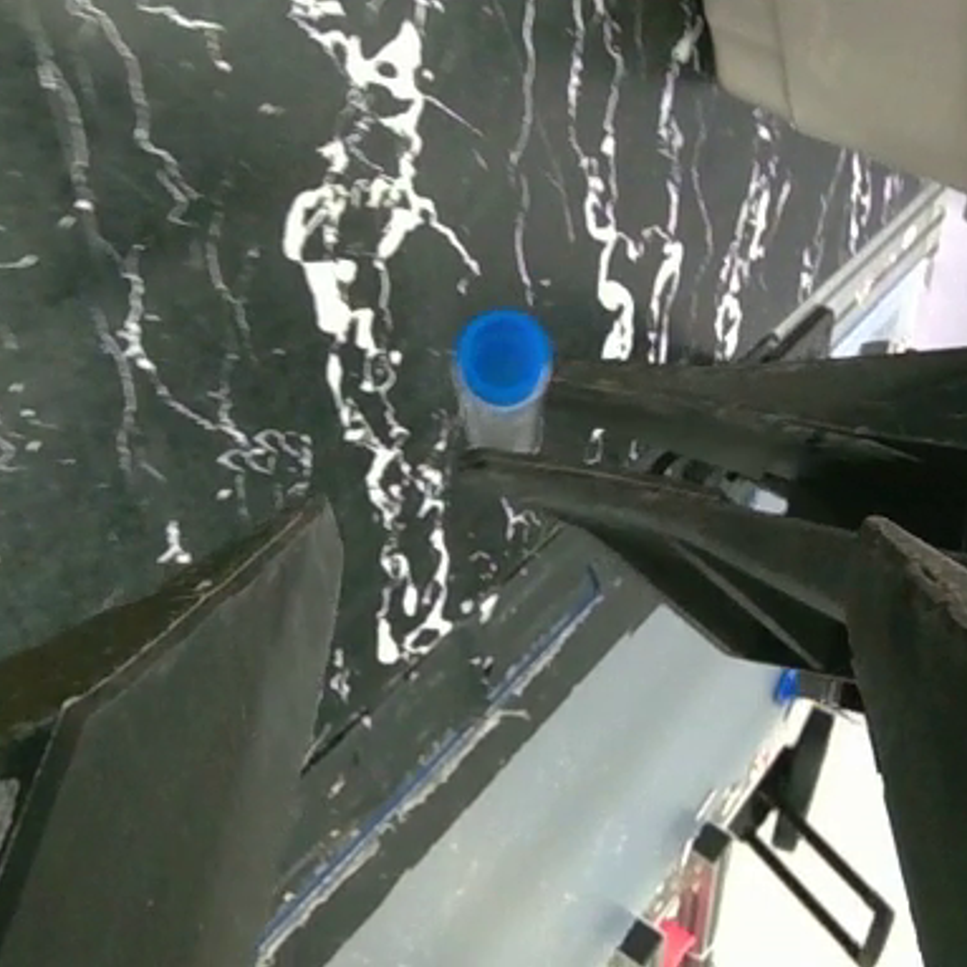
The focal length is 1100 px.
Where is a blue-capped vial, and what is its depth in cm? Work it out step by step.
Pixel: (503, 347)
Edges: (455, 381), (549, 381)
Apparent size = 549 - 455 = 94 px
Actual size: about 1.4 cm
Distance = focal length * actual size / apparent size = 1100 * 1.4 / 94 = 16.4 cm
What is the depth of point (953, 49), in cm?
34.7
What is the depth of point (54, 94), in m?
0.231
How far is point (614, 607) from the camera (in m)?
0.588
